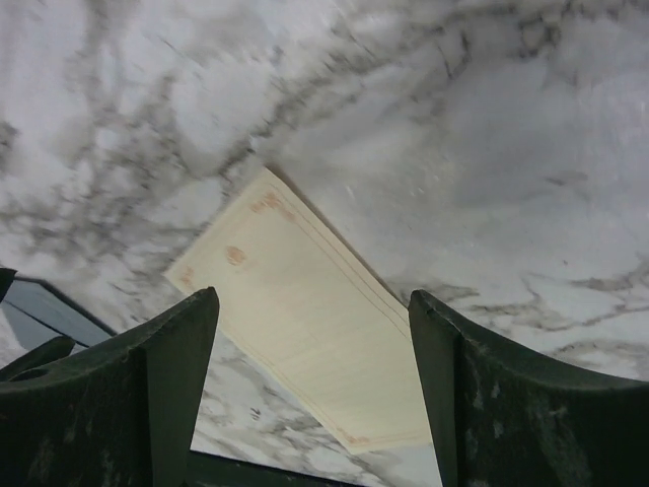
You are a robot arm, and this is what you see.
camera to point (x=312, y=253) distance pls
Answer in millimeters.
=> 223 mm.
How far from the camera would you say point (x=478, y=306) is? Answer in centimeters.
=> 19.9 cm.
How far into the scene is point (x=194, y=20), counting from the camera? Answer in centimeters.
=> 17.4 cm.
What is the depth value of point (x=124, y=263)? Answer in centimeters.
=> 30.8 cm.
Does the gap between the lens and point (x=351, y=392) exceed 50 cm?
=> No.
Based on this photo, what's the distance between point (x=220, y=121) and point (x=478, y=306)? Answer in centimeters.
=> 15.9 cm.
